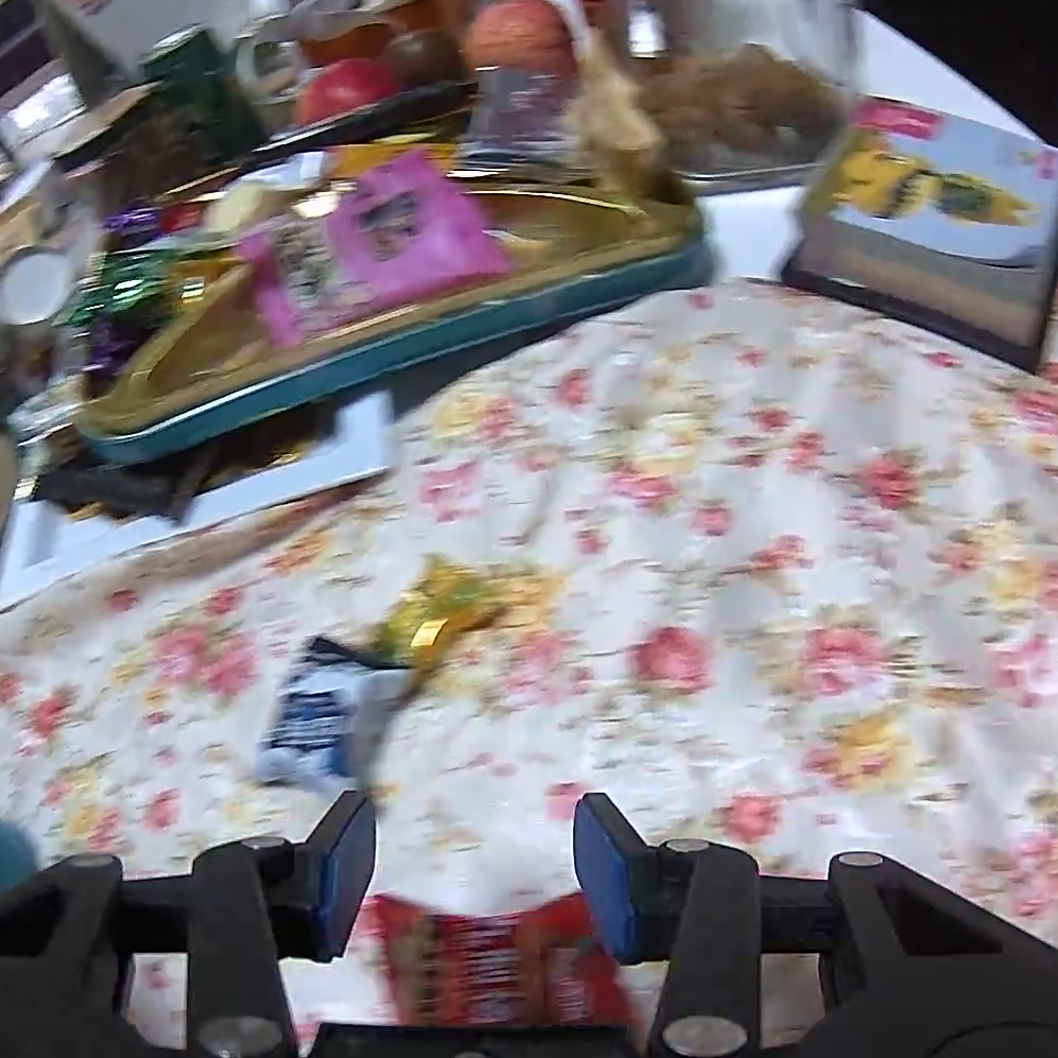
If you trim the photo inward from its left edge, which gets cut off first, the red wrapper or the book?
the red wrapper

To slide the blue-white packet at pixel (321, 717) away from the book, which way should I push it, left or right, from the camera's view?
left

If someone looked at this image through the back of the sheet, on which side of the red wrapper would they see the blue-white packet at pixel (321, 717), left or right?
right

